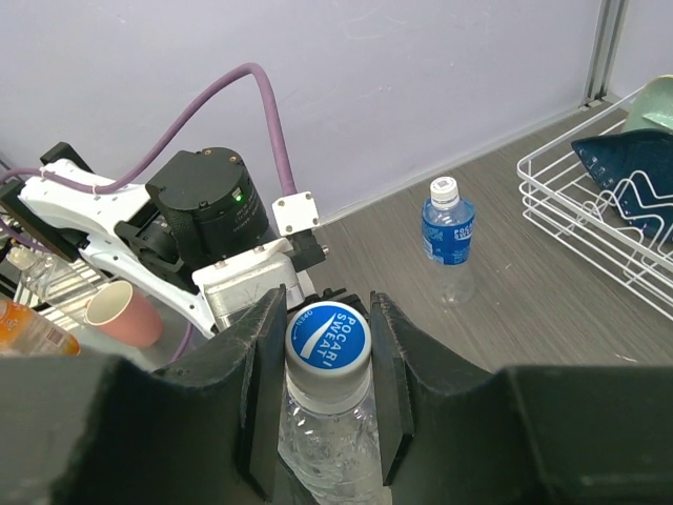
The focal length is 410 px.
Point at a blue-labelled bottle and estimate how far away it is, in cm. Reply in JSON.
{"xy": [447, 213], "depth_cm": 47.0}
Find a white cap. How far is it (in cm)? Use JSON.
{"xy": [328, 337], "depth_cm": 12.7}
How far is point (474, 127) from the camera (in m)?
0.82
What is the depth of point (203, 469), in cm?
6.0
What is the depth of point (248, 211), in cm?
25.9
